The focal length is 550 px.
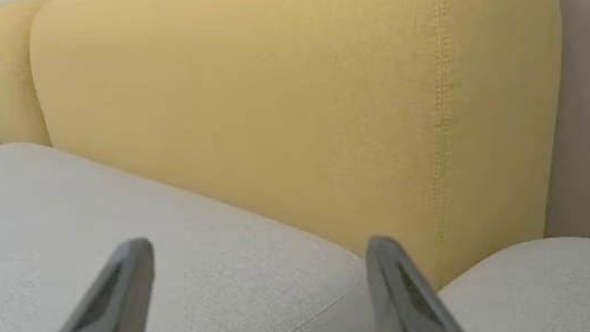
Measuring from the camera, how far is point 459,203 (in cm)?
63.8

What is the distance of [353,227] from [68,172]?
570 mm

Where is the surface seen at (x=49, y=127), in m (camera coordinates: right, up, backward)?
(-0.610, 0.097, -1.337)

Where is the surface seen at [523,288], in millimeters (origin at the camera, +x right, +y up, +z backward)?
(201, -109, -489)

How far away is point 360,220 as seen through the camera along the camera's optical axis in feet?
2.238

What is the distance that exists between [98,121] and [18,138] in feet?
1.502

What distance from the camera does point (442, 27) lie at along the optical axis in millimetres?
584

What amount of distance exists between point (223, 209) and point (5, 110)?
0.996 m

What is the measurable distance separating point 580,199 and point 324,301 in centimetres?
47.3

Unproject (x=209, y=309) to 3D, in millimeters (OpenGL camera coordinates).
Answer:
(-83, -139, -519)

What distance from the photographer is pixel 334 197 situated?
2.302ft

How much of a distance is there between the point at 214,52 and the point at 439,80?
1.135 ft

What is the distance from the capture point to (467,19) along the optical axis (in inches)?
23.19

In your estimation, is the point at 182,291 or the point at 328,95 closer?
the point at 182,291

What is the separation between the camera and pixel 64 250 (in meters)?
0.635

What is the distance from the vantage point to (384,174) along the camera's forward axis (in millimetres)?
643

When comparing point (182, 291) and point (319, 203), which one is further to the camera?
point (319, 203)

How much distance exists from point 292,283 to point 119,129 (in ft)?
2.115

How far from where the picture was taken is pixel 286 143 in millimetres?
738

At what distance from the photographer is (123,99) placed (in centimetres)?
102.7

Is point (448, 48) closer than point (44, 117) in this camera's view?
Yes

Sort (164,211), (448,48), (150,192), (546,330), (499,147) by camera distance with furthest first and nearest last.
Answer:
(150,192) > (164,211) > (499,147) > (448,48) > (546,330)

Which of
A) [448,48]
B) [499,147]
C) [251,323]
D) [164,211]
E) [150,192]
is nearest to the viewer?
[251,323]
